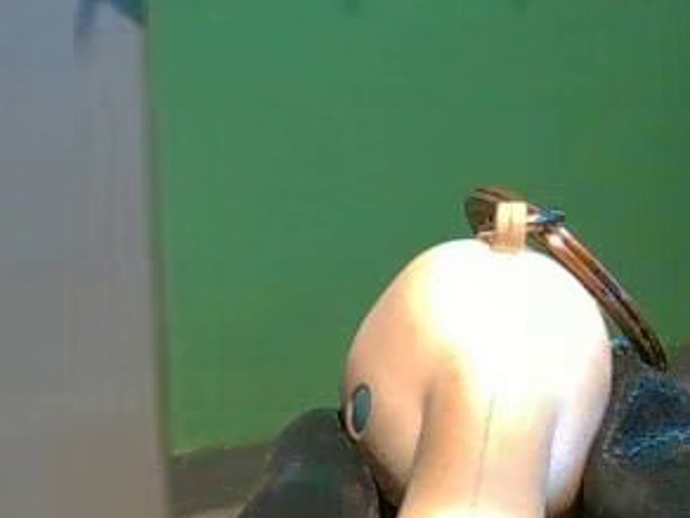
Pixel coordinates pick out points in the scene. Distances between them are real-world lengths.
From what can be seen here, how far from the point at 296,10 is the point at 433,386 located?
441 millimetres

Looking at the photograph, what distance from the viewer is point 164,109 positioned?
1.597 ft

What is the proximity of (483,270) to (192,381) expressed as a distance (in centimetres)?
47.5

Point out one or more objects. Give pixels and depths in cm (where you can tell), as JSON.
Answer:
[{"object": "white key fob", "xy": [473, 398], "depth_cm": 7.9}, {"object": "metal ring", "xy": [589, 268]}]

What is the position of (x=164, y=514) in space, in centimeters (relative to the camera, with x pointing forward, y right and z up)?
(57.7, -11.1, -15.6)

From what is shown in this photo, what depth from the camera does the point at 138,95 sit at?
0.480m

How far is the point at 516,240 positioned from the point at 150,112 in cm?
41.4

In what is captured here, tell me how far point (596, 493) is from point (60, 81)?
1.391ft

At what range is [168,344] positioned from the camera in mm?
528

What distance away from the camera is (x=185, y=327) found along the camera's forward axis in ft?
1.746

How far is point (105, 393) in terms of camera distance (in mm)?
528

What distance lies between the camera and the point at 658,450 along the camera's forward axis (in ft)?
0.256

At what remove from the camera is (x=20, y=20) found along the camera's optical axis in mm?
441

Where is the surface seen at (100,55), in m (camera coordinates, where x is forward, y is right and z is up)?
(0.465, -0.114, 0.093)

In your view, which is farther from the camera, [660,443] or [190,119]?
[190,119]

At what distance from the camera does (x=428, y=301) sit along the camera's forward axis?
8.5 cm
